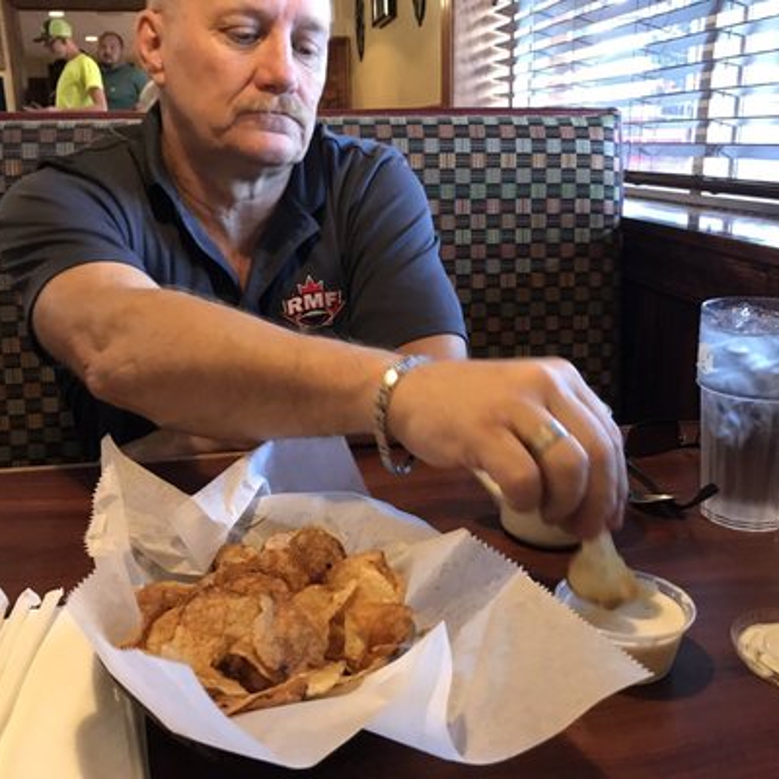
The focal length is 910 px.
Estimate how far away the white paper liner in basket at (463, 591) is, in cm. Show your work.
Opposite edges: (99, 659), (638, 663)
Actual span ~ 30.8 cm
Apparent span = sqrt((638 - 99)**2 + (663 - 659)**2) = 539 px
Depth = focal length * actual span / apparent span = 910 * 30.8 / 539 = 52.0 cm
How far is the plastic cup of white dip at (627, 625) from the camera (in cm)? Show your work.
Opposite edges: (564, 578), (666, 675)
Actual span ~ 9.4 cm
Apparent span = sqrt((666 - 564)**2 + (675 - 578)**2) = 141 px
Depth = focal length * actual span / apparent span = 910 * 9.4 / 141 = 60.7 cm
